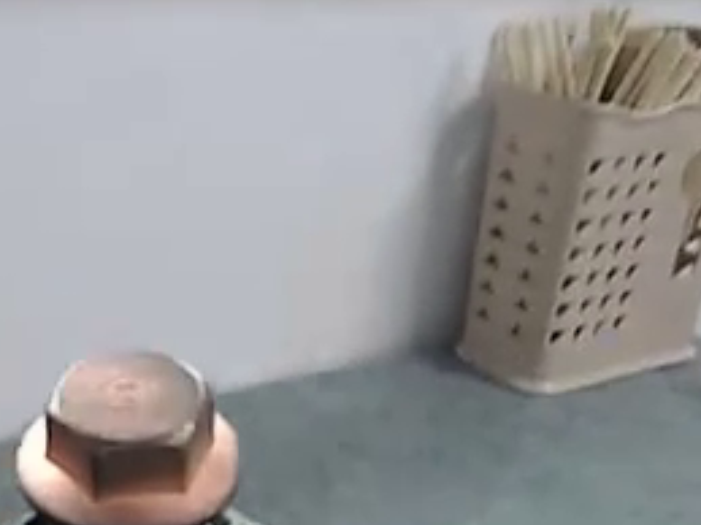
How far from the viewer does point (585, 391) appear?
67.1 centimetres

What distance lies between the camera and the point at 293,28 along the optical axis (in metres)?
0.537

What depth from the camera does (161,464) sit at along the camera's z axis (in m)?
0.112

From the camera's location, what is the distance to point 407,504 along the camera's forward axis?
1.786ft

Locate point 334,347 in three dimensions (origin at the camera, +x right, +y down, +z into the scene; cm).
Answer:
(-0.8, 4.4, 63.5)

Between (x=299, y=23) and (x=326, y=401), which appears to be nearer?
(x=299, y=23)

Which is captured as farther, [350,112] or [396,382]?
[396,382]

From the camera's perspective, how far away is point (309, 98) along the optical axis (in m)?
0.558

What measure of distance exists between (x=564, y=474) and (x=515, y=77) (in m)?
0.187

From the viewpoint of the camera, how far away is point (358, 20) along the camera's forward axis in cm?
55.4

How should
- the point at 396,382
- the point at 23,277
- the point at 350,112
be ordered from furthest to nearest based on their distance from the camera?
the point at 396,382, the point at 350,112, the point at 23,277

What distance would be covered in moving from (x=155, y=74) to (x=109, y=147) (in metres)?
0.036

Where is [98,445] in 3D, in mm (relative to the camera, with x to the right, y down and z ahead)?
(-23, 17, 110)

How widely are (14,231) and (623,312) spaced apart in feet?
1.019

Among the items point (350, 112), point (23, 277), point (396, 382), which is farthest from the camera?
point (396, 382)

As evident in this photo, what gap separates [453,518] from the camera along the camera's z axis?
0.539m

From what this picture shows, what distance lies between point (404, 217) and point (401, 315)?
0.059 meters

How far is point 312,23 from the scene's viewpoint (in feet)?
1.776

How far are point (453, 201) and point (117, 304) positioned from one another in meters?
0.191

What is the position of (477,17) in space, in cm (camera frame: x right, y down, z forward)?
(5.8, -11.4, 59.3)

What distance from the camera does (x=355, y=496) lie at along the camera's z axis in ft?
1.781

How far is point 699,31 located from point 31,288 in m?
0.342
